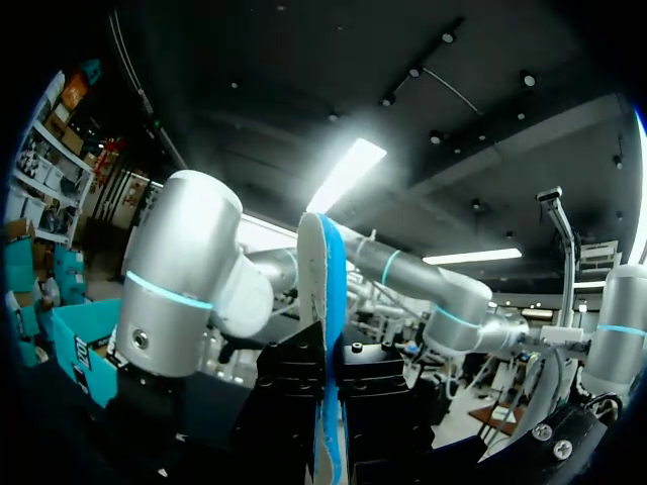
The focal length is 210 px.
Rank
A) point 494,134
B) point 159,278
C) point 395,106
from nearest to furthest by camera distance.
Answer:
point 159,278, point 494,134, point 395,106

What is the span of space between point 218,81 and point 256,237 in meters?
3.308

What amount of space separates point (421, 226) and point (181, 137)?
4.807 meters

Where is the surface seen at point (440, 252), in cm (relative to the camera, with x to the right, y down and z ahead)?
(241.7, 8.7, 422.4)

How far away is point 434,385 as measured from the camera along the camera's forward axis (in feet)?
5.074

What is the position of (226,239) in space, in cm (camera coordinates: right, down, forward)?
(-9.1, -0.7, 17.4)

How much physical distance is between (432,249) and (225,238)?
4.727 metres

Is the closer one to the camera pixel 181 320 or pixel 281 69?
pixel 181 320

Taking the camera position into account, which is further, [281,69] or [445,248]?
[445,248]

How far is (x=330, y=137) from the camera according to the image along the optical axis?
2.445 metres

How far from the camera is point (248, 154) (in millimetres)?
3139

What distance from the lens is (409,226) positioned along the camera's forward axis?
3769 mm

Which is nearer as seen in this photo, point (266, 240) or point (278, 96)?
point (278, 96)

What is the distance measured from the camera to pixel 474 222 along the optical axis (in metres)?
3.000

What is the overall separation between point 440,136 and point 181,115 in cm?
378.8

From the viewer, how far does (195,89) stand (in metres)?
1.878

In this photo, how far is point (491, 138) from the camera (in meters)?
1.301

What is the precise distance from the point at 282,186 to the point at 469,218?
3374 mm

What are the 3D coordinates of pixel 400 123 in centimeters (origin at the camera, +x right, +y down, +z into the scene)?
(76.0, -132.4, 190.6)

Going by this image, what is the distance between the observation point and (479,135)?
56.88 inches

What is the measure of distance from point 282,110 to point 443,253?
4022mm

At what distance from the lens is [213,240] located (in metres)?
0.162

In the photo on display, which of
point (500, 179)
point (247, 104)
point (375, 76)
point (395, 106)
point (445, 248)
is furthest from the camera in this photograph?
point (445, 248)
